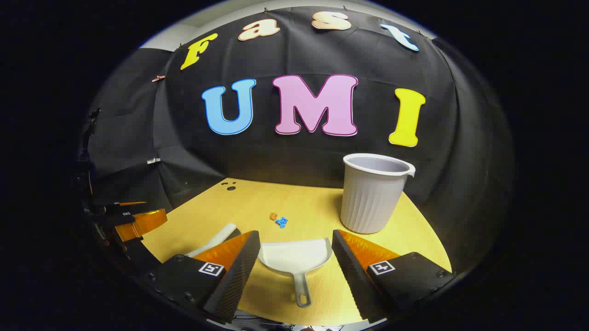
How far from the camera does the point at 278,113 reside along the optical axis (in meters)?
0.636

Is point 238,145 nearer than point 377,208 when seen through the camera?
No

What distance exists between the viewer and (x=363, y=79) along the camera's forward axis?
471mm

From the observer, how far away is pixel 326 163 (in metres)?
0.718

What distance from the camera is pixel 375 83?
466mm

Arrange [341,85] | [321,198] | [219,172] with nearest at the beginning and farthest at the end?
[341,85] → [321,198] → [219,172]

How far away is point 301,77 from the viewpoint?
52.5cm

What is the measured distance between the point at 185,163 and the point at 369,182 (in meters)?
1.039

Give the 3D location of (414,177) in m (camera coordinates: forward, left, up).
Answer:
(0.614, -0.661, -0.053)

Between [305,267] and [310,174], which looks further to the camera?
[310,174]

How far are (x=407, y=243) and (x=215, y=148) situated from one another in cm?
107.9

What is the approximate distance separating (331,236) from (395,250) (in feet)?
0.717

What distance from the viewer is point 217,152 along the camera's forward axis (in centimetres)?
82.3

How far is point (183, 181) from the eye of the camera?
0.774 meters

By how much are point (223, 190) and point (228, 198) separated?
0.437 feet

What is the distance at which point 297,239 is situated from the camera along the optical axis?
41.5cm

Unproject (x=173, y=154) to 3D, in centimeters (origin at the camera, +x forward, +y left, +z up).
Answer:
(72.6, 81.0, 11.4)
